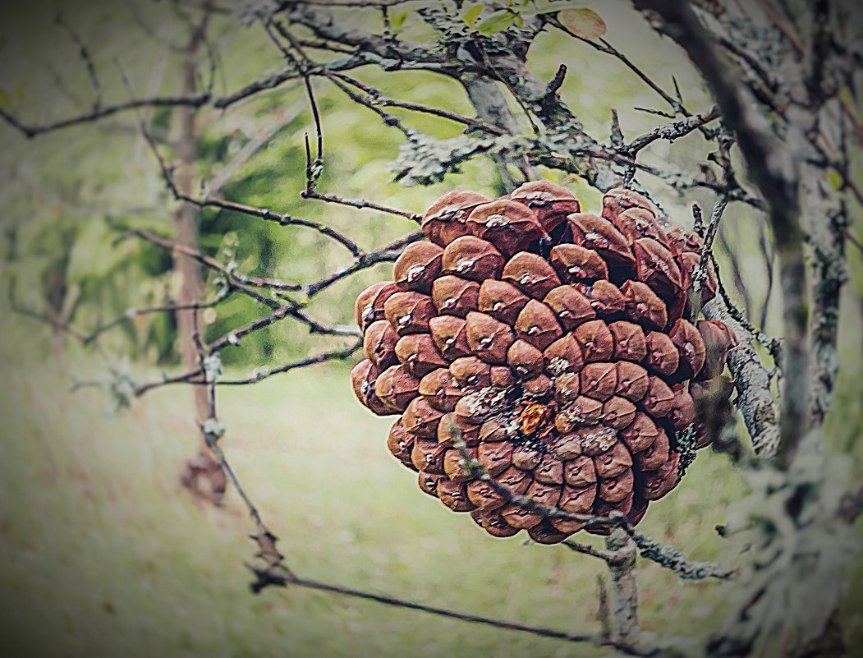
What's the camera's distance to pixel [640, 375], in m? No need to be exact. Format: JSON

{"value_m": 3.09}

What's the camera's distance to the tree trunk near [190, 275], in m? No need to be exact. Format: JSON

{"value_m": 3.20}

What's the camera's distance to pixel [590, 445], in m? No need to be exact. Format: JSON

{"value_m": 3.09}

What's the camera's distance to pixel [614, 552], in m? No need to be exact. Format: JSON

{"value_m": 3.27}

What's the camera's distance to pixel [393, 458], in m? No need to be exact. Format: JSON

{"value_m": 3.11}

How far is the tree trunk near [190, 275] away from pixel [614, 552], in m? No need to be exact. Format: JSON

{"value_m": 1.58}

